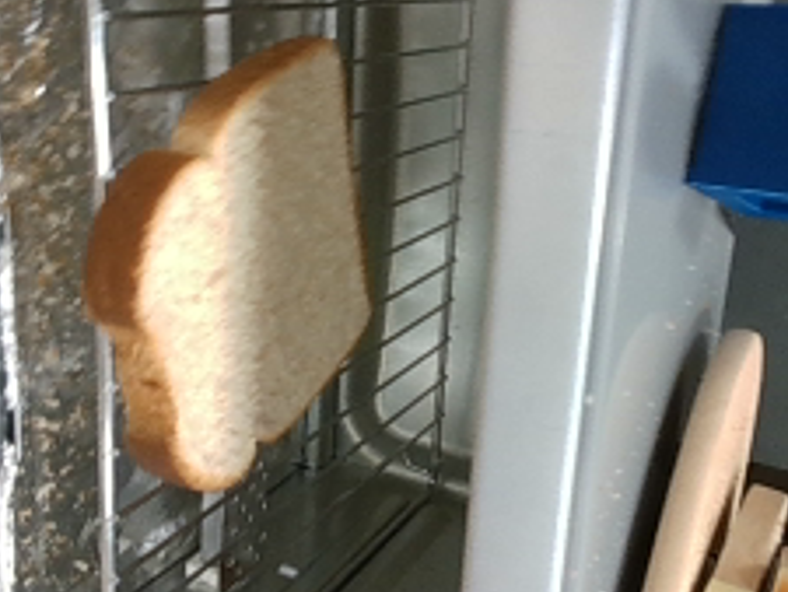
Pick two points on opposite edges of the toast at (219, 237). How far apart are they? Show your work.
True span: about 10.7 cm
Opposite edges: (203, 90), (247, 473)
Span in pixels = sqrt((247 - 203)^2 + (473 - 90)^2) = 386 px
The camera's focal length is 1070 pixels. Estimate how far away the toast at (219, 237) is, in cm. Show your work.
Depth = focal length * true span / span in pixels = 1070 * 10.7 / 386 = 29.7 cm
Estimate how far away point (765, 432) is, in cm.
56.5
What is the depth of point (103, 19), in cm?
24.2
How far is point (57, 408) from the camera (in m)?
0.34
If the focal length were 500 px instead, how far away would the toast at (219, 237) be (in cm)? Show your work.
Depth = focal length * true span / span in pixels = 500 * 10.7 / 386 = 13.9 cm
